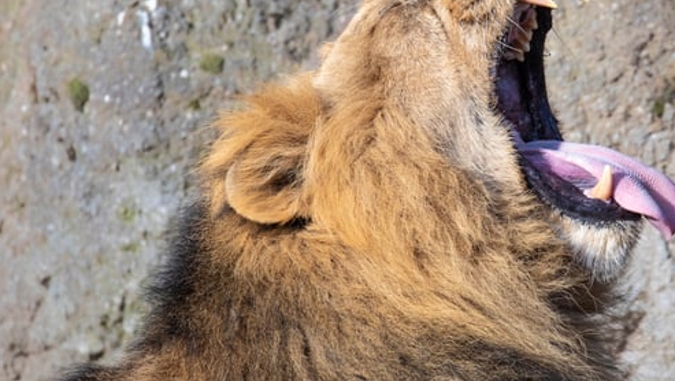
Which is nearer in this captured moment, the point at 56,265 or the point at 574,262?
the point at 574,262

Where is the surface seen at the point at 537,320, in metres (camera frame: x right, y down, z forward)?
(0.49, 0.32, 6.08)

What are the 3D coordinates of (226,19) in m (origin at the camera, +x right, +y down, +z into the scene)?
(-0.50, -0.77, 11.31)

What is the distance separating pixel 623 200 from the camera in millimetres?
6598

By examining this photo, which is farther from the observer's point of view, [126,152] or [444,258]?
[126,152]

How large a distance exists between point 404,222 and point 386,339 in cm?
29

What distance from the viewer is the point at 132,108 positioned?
11.3 m

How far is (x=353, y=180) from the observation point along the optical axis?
5.93 metres

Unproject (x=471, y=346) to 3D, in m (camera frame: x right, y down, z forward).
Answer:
(0.32, 0.37, 5.86)

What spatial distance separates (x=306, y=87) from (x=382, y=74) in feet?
0.71

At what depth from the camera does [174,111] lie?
11.2 metres

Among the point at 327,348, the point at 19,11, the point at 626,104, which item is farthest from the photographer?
the point at 19,11

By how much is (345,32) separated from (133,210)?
4478 mm

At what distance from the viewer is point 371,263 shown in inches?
230

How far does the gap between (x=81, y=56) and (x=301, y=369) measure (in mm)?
6031

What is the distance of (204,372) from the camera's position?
5904 millimetres

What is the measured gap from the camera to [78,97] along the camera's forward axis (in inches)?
452

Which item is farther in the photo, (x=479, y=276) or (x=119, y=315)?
(x=119, y=315)

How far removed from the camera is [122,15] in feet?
37.7

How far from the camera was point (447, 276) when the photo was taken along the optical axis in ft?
19.3

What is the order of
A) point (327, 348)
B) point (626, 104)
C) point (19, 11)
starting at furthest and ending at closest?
point (19, 11), point (626, 104), point (327, 348)

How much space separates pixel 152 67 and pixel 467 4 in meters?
4.80

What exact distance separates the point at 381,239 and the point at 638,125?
14.9 ft
